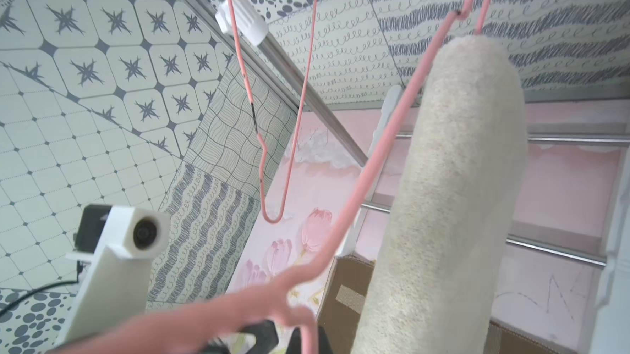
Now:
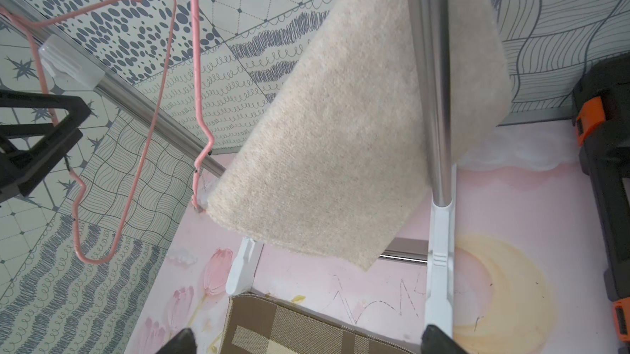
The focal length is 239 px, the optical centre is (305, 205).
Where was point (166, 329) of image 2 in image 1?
[267, 273]
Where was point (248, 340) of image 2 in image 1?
[352, 300]
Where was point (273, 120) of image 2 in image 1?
moved
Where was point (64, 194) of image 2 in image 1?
[187, 144]
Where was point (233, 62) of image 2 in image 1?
[364, 7]
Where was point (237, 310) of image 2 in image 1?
[341, 270]
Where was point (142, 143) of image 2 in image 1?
[245, 98]
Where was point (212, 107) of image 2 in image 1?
[319, 60]
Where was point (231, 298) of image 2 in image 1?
[336, 259]
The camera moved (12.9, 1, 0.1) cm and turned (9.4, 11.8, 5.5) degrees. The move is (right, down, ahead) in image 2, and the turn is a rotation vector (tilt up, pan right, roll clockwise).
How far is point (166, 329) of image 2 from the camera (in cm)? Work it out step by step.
Match in image 1: (267, 273)
Lens distortion: small, but non-square pixels can throw off triangulation
Depth ≈ 58.6 cm
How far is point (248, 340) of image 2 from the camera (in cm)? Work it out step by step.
Match in image 1: (352, 300)
Lens distortion: small, but non-square pixels can throw off triangulation
Depth ≈ 45.4 cm
